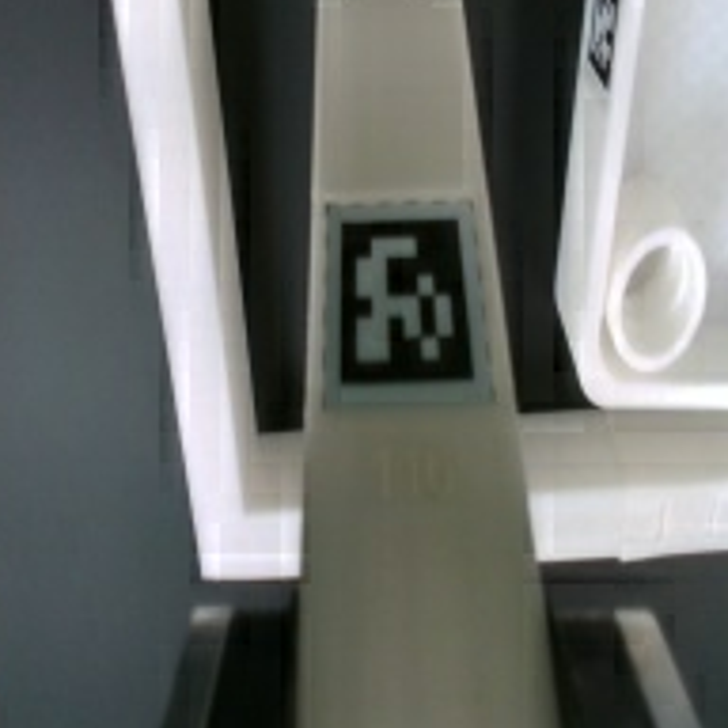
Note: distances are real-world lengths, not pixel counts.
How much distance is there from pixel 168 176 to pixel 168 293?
2.5 centimetres

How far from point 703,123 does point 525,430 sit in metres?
0.094

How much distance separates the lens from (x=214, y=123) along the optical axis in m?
0.212

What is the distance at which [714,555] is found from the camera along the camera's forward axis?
0.283 metres

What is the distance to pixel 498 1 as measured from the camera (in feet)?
0.681

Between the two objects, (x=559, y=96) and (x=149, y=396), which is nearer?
(x=559, y=96)

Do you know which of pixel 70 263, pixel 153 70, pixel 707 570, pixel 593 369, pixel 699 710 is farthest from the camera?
pixel 699 710

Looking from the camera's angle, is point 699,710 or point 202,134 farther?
point 699,710

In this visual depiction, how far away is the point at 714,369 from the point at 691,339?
1.1 centimetres

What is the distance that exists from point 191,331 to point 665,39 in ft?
0.585

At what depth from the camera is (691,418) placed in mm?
250

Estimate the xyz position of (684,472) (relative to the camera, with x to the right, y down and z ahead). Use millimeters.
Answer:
(128, 24, 238)

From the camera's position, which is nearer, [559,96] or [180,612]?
[559,96]

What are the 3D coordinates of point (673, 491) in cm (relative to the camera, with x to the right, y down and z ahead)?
(12.3, 2.8, 23.8)

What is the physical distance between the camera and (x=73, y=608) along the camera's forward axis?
0.986ft

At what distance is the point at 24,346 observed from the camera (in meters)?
0.255

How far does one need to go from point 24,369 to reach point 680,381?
265mm

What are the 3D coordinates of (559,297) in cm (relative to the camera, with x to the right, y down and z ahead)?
(7.9, -1.5, 24.0)

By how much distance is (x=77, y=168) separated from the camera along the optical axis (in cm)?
23.0

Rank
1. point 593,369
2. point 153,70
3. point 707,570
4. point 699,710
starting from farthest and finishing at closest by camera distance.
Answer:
point 699,710, point 707,570, point 593,369, point 153,70

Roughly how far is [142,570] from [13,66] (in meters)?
0.139

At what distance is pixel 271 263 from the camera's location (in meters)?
0.241

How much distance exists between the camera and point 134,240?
0.239 metres
